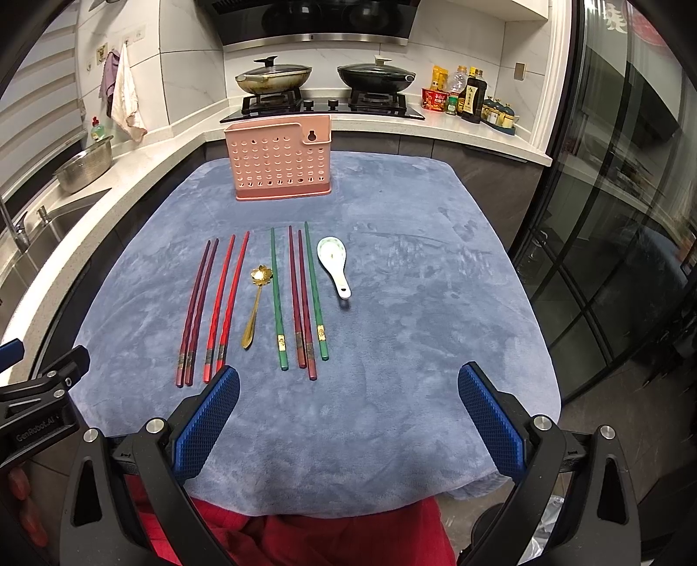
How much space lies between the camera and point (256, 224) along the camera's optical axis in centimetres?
41.9

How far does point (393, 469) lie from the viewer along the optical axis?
0.648ft

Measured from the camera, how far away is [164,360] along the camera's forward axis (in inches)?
10.03

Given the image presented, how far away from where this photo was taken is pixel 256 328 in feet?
0.958

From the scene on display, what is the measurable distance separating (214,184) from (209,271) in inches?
11.79

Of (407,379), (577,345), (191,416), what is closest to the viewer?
(191,416)

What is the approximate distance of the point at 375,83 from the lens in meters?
0.796

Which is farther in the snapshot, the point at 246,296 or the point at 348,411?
the point at 246,296

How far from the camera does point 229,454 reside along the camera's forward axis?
0.199m

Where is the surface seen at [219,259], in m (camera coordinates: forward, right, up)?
(0.363, -0.193, 0.049)

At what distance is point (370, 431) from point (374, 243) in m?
0.264

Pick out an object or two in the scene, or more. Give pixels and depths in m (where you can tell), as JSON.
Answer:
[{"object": "pink perforated utensil holder", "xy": [279, 161], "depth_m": 0.421}, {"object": "white ceramic spoon", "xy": [334, 266], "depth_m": 0.347}, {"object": "blue-grey cloth", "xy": [414, 327], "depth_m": 0.300}, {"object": "gold spoon", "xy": [255, 305], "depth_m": 0.313}, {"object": "glass door", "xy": [632, 218]}]

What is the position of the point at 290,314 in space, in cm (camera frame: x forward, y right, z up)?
(30.8, -7.0, -2.5)

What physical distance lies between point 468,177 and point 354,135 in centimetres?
45.4

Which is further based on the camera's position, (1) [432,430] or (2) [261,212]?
(2) [261,212]

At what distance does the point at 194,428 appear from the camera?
6.8 centimetres

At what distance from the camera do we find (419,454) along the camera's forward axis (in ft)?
0.675

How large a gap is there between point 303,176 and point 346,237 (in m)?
0.157
